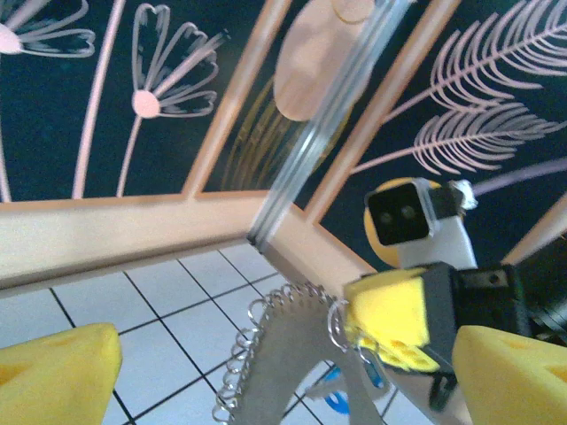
What's the approach-axis offset to the tile at (x=104, y=298) from the fingertips? -> About 0.294m
How big is the sideways gap from the hand to the tile at (x=104, y=298), and which way? -> 0.238m to the left
